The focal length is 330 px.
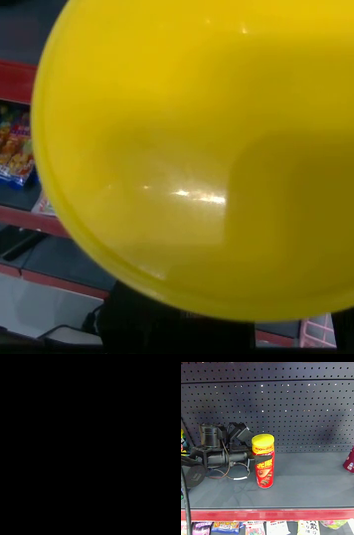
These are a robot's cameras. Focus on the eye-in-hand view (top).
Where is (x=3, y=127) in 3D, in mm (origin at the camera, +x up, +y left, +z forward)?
(115, 401, 844)

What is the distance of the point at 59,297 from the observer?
114.5cm

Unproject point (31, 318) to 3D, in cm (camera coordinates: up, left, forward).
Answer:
(-45.3, 45.7, 113.3)

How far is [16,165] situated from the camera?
2.578 ft

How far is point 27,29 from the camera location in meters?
0.380

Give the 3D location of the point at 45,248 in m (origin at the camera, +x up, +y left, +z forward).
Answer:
(-0.238, 0.422, 1.160)

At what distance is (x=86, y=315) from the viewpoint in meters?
1.119

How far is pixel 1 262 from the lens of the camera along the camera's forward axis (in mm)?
1134

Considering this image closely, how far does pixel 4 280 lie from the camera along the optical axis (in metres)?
1.194

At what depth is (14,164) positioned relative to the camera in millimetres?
787

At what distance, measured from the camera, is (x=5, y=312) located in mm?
1157

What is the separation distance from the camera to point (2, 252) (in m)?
1.138
